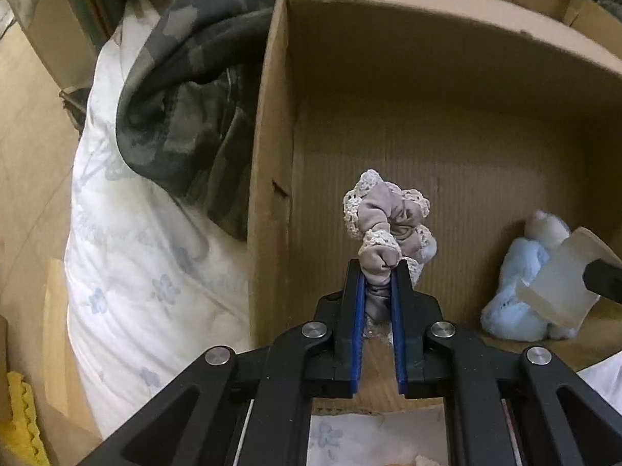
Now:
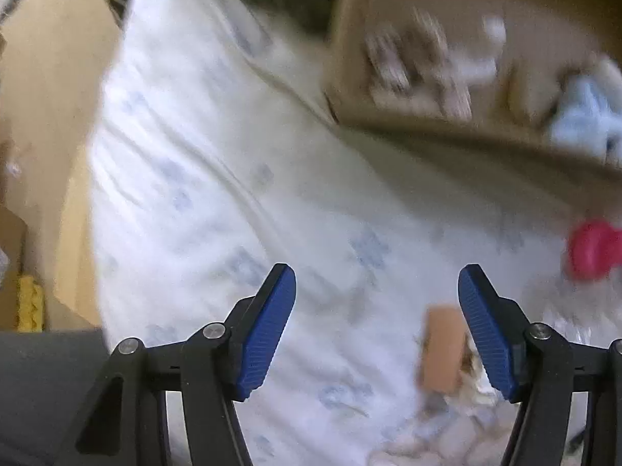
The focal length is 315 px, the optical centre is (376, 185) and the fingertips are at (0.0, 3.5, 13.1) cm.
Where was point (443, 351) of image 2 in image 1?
out of view
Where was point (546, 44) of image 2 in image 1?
[487, 205]
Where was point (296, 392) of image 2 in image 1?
out of view
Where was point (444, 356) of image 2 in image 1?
out of view
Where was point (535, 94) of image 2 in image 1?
[474, 273]
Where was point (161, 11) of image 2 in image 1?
[101, 195]
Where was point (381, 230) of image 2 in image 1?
[332, 422]
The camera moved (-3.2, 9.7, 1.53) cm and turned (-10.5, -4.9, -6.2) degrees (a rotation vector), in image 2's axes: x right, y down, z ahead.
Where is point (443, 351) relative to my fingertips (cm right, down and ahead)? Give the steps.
Match in image 1: out of view, so can't triangulate
Estimated depth ~ 15.8 cm
Right of the camera ~ 3.8 cm
Down from the camera ~ 9.4 cm
Offset = (right, down, depth) - fingertips = (3.8, 9.4, 15.8) - (0.0, 3.5, 13.1) = (3.8, 5.9, 2.7) cm
Would closing now pinch that exact spot? no
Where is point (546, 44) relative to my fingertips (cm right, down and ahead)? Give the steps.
Match in image 1: (487, 205)
Lens distortion: too large to triangulate
Estimated depth ~ 20.7 cm
Right of the camera ~ 13.5 cm
Down from the camera ~ -11.3 cm
Offset = (right, down, depth) - fingertips = (13.5, -11.3, 20.7) - (0.0, 3.5, 13.1) = (13.5, -14.8, 7.6) cm
Would closing now pinch that exact spot? no
